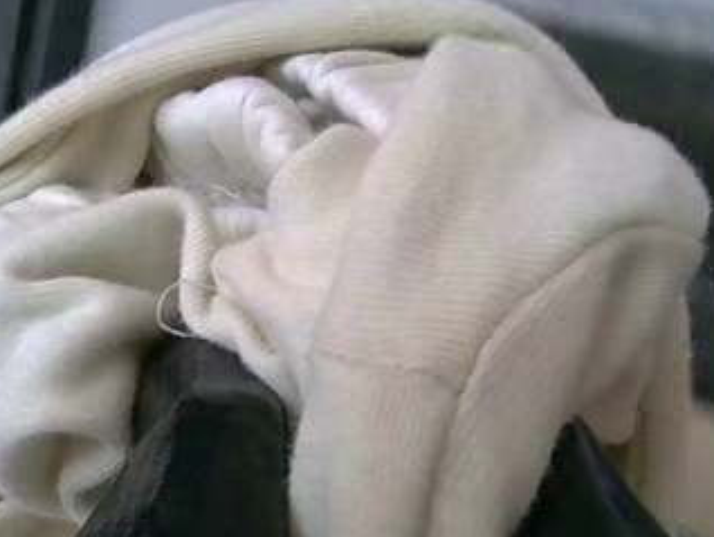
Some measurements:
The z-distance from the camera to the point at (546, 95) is 8.2 cm.
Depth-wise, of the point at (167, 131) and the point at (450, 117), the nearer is the point at (450, 117).
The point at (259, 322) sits 7.7 cm from the camera.
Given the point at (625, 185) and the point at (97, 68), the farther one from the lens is the point at (97, 68).
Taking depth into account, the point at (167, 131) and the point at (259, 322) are 3.9 cm apart.
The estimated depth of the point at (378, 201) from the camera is 7.0 cm.
